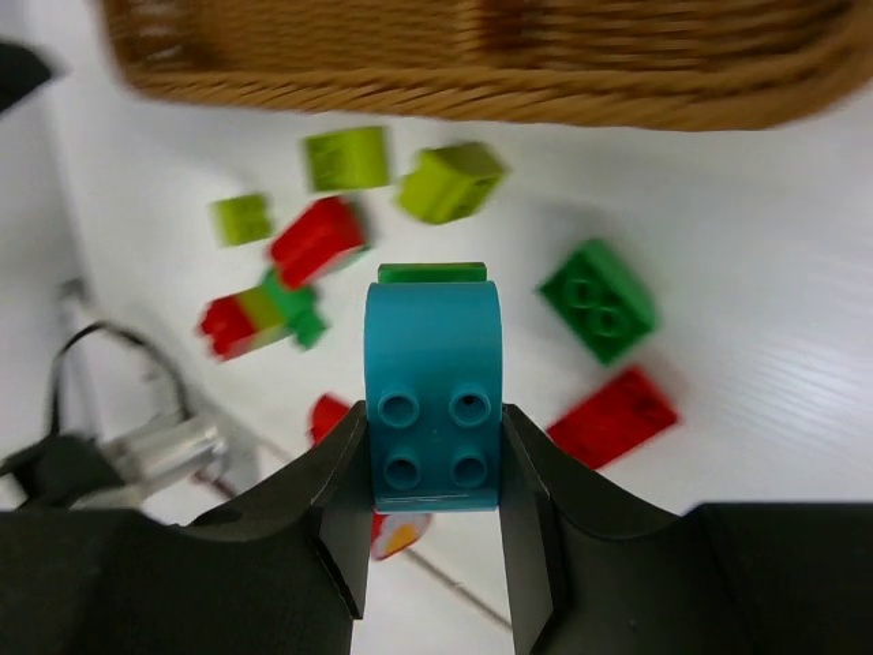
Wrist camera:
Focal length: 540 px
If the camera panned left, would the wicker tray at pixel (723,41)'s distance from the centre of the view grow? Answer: Yes.
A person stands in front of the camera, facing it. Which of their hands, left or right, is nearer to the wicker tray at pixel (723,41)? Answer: Left.
